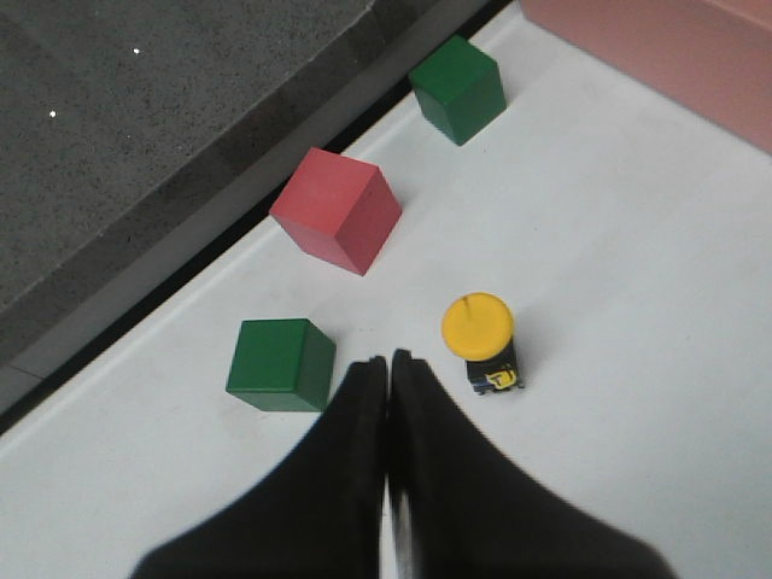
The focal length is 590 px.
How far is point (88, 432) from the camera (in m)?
0.448
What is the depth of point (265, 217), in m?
0.493
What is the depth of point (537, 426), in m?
0.349
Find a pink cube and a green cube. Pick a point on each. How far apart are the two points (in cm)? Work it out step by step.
Pink cube: pixel (339, 210), depth ≈ 39.3 cm
Green cube: pixel (282, 358), depth ≈ 36.5 cm
Gap in the image plane ≈ 10.0 cm
Depth gap = 39.3 - 36.5 = 2.8 cm
Straight-line distance = √(gap in the image plane² + depth gap²) = √(10.0² + 2.8²) = 10.4 cm
